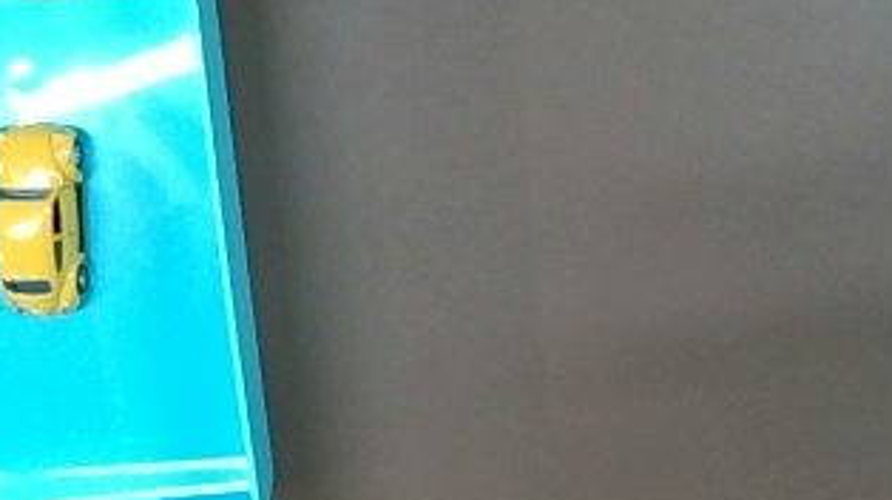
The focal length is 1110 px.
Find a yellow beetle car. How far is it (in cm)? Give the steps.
Pixel: (35, 223)
Edge pixels: (34, 123), (40, 313)
Size in the image = sqrt((40 - 34)^2 + (313 - 123)^2) = 190 px
Real size: about 10.3 cm
Depth = focal length * real size / size in the image = 1110 * 10.3 / 190 = 60.2 cm
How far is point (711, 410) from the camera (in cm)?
64.6
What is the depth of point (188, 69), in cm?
60.9
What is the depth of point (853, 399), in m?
0.645
